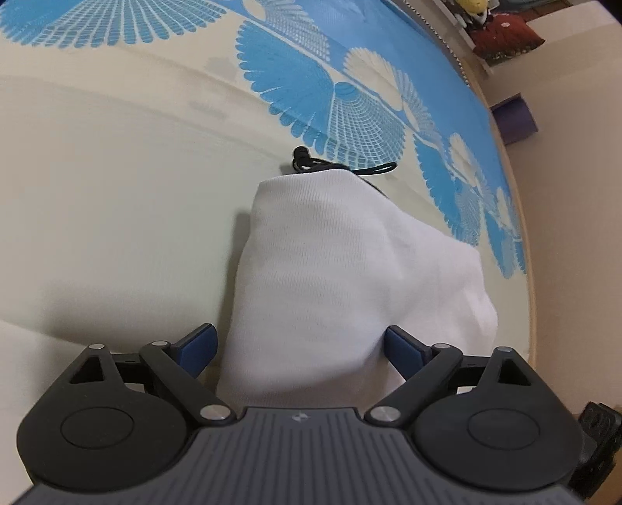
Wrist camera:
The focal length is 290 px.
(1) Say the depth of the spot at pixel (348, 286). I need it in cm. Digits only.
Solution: 13.4
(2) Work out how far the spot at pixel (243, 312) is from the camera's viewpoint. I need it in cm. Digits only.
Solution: 13.5
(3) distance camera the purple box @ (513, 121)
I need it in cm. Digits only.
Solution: 97.9
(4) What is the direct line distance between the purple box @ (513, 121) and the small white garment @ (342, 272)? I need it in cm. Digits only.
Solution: 144.0
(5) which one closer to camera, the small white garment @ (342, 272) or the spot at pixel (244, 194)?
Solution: small white garment @ (342, 272)
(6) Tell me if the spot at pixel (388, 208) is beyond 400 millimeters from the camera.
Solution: no
